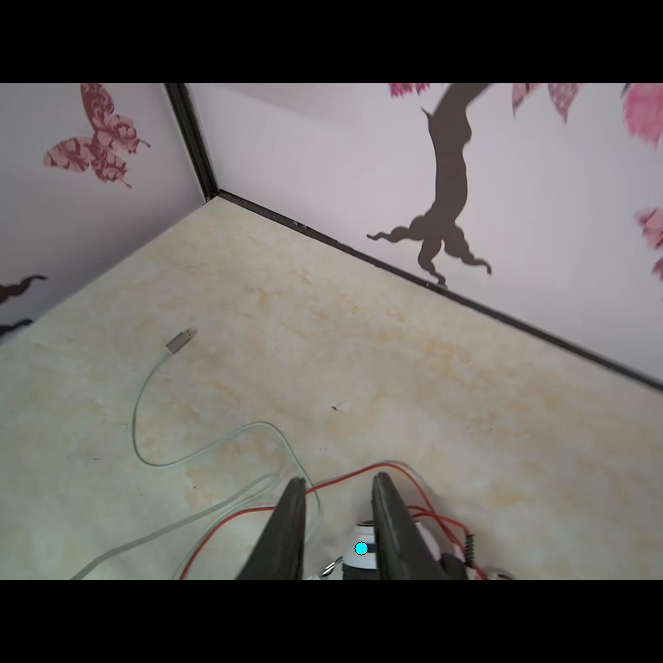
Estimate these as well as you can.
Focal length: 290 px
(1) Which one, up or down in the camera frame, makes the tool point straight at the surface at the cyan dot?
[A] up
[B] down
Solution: B
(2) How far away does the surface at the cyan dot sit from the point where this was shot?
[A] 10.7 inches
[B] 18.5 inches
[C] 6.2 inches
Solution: A
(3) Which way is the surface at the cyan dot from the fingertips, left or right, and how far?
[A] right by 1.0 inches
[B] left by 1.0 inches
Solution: A
